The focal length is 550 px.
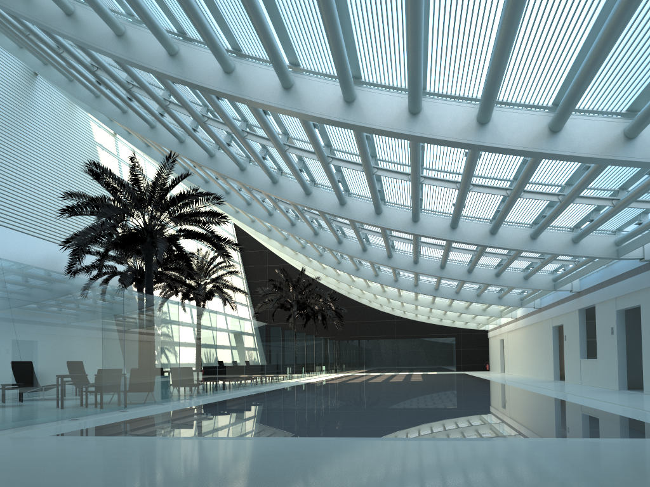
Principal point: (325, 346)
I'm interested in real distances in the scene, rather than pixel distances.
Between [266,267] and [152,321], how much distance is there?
111ft

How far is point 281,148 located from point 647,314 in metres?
9.62

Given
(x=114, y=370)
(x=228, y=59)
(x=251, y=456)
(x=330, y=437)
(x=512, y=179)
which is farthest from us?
(x=114, y=370)

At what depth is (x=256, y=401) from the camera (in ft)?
48.0

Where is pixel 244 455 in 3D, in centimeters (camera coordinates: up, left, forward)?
(-113, 83, 572)

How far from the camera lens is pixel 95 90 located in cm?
1515

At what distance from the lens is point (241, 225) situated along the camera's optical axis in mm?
33705

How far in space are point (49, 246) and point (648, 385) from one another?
20130 millimetres

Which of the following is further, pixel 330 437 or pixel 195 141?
pixel 195 141

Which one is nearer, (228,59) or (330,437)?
(330,437)

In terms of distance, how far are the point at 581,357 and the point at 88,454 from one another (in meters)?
17.5

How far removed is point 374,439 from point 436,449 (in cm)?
119

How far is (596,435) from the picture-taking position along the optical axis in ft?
23.1

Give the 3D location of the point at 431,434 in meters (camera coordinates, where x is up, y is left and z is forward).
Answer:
(-1.18, -1.43, 7.38)

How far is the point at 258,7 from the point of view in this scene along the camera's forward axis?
6.33 metres

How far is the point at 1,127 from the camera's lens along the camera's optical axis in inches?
774

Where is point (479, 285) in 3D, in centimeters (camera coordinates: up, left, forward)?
(248, -631, 2258)

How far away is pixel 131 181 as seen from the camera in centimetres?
1596

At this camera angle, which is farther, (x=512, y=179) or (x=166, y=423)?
(x=512, y=179)

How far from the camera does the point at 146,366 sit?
13.0m

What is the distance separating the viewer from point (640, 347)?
1648 centimetres

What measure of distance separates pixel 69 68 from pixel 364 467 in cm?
1394

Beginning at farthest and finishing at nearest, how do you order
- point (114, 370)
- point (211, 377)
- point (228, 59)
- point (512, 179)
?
point (211, 377)
point (114, 370)
point (512, 179)
point (228, 59)
